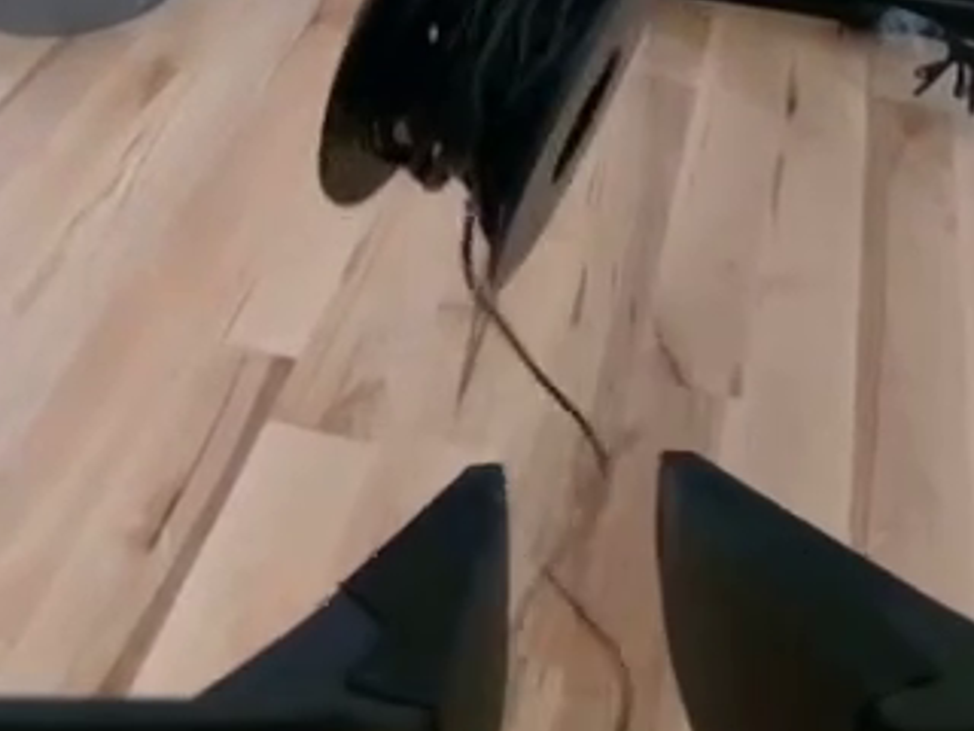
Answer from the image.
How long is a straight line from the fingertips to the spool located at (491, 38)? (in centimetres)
8.2 centimetres
